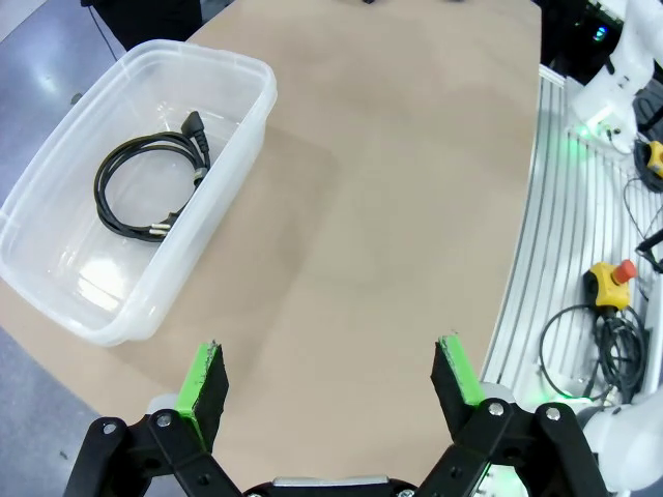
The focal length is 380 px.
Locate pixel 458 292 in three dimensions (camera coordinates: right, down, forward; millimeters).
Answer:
(151, 44, 422)

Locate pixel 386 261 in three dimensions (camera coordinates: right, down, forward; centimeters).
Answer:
(6.5, 0.7, 42.7)

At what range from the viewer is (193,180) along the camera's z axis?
0.431 m

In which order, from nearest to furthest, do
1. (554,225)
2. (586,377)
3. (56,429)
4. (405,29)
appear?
(586,377) < (405,29) < (554,225) < (56,429)

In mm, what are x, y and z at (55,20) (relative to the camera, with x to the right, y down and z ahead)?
(-2051, -1755, 1834)

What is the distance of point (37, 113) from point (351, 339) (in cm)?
218.6

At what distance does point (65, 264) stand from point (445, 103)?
0.580 metres

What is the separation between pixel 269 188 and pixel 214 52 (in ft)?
0.590

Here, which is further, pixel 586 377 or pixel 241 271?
pixel 586 377

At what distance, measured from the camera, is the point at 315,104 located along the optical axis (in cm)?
50.4

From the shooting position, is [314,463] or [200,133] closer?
[314,463]

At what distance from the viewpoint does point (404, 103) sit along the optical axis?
52.4 centimetres

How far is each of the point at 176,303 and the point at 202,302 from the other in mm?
30

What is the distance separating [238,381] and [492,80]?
2.037 ft

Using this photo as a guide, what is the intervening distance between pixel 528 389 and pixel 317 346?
384 millimetres

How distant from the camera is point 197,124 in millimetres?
409

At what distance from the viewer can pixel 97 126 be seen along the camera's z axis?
0.376m

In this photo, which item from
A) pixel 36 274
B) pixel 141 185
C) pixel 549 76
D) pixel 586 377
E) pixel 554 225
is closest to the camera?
pixel 36 274

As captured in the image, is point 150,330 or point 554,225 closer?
point 150,330

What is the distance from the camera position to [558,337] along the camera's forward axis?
56.7 cm

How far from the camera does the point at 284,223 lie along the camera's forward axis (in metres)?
0.432

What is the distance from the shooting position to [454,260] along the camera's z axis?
437 millimetres

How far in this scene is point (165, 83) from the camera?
42.8 cm
